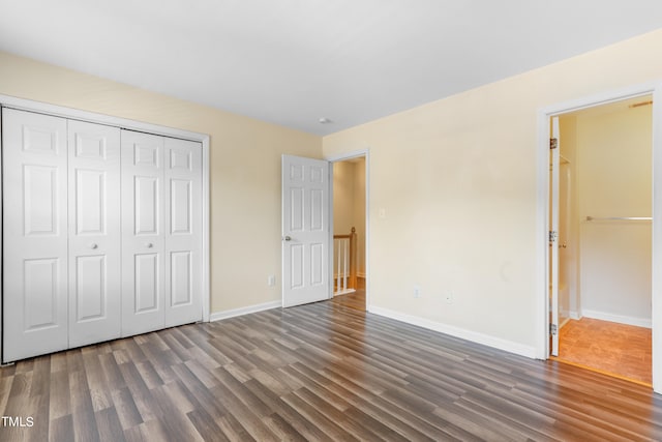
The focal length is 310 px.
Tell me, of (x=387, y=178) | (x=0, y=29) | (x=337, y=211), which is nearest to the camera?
(x=0, y=29)

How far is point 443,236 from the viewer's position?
10.6 feet

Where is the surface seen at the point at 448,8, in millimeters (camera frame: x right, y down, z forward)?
(720, -1300, 1894)

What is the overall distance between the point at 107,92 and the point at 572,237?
5365 mm

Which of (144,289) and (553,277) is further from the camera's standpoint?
(144,289)

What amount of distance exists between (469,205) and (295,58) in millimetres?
2078

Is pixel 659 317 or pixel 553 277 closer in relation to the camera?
pixel 659 317

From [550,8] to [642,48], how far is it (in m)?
0.87

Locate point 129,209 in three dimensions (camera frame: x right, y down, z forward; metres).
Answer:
(-1.99, -0.11, 3.06)

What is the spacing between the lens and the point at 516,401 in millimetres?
1975

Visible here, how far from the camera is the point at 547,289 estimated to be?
2.56m

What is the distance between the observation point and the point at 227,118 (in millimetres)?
3723

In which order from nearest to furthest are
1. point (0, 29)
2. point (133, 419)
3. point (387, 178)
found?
point (133, 419)
point (0, 29)
point (387, 178)

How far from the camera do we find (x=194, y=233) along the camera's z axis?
3.49 metres

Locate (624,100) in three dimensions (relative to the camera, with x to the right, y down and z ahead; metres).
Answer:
(2.15, -0.88, 2.27)

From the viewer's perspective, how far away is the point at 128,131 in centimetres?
305

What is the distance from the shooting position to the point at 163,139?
3.27m

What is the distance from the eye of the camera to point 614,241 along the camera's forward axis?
3.68 metres

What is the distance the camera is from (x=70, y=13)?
1.98 metres

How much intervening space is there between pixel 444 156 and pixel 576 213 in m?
2.07

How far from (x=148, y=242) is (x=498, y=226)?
3.43 metres

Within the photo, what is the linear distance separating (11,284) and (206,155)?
6.53ft
